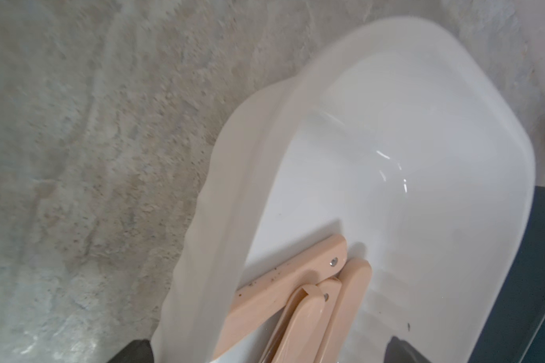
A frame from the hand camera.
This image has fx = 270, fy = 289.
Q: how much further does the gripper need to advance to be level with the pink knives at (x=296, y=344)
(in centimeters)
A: Roughly 4.3 cm
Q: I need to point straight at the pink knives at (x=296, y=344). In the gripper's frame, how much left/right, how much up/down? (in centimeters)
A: Right: 1.5 cm and down: 5.8 cm
